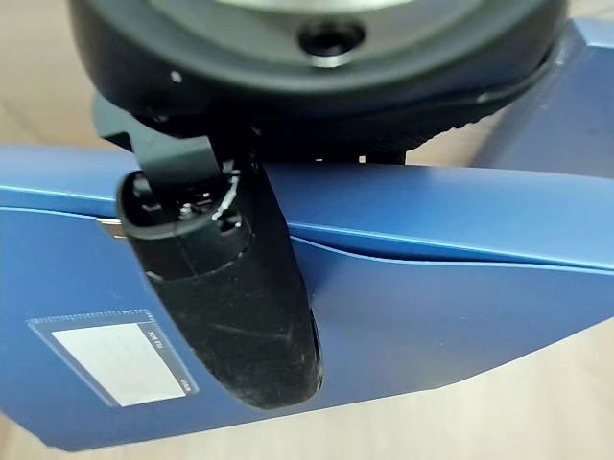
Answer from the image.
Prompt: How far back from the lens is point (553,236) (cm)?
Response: 7.3 centimeters

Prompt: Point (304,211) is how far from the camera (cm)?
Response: 7.4 centimeters

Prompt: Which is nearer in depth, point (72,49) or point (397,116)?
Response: point (397,116)

